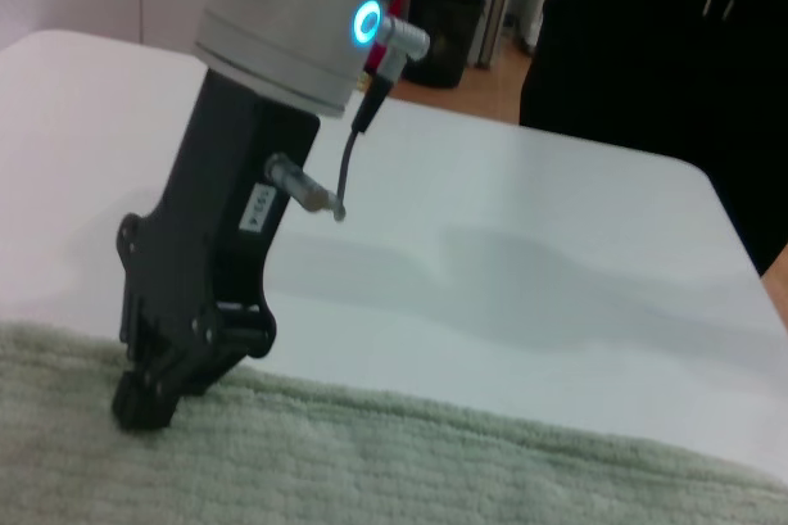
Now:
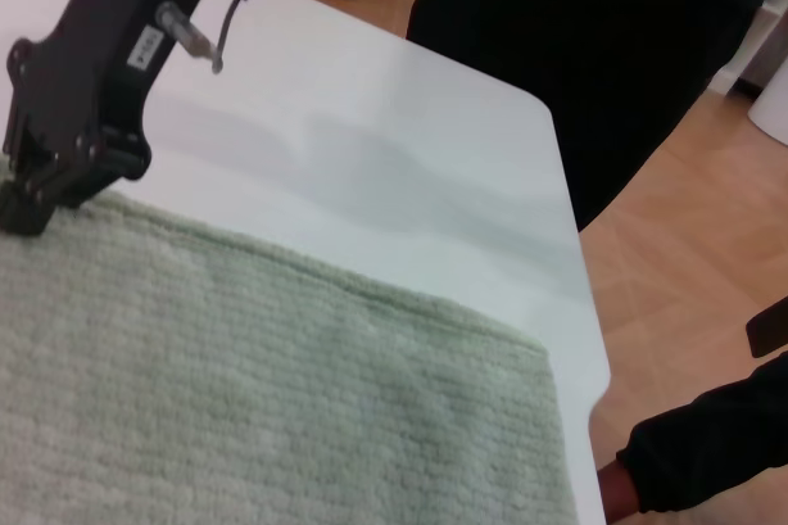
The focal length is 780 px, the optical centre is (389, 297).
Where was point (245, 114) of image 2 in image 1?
[370, 243]
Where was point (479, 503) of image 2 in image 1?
out of view
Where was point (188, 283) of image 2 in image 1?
[334, 467]
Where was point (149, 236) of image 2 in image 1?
[284, 414]
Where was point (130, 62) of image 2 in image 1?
[242, 226]
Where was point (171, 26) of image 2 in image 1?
[282, 180]
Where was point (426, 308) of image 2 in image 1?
[624, 455]
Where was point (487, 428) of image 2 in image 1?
out of view
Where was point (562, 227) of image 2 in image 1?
[761, 312]
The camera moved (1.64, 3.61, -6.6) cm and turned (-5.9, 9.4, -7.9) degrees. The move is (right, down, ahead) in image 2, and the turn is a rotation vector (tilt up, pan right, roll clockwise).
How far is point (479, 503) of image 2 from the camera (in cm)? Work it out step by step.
Match in image 1: out of view, so can't triangulate
Depth ≈ 34.9 cm
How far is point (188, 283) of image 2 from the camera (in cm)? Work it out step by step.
Match in image 1: (334, 467)
Lens distortion: small
Without the rotation = (334, 467) rotated by (5.9, -9.4, 7.9) degrees = (187, 370)
Disparity in y = 370 - 283 = 87 px
Pixels from centre = 370 - 297 = 73 px
Depth = (focal length * move down - pixels from centre * move ahead) / disparity = (780 * 3.61 - 73 * (-6.6)) / 87 = (2815.8 - (-481.8)) / 87 = 3297.6 / 87 = 37.9 cm
